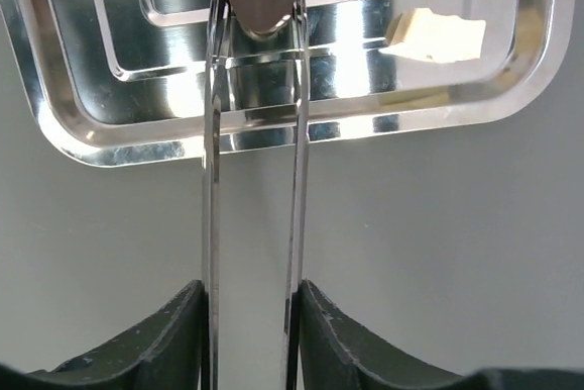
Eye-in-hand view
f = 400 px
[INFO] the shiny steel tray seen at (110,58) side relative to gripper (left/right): left
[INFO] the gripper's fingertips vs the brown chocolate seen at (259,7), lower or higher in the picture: lower
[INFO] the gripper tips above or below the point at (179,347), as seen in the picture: above
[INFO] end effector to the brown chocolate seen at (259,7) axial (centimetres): 10
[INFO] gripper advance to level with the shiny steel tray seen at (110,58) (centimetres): 11
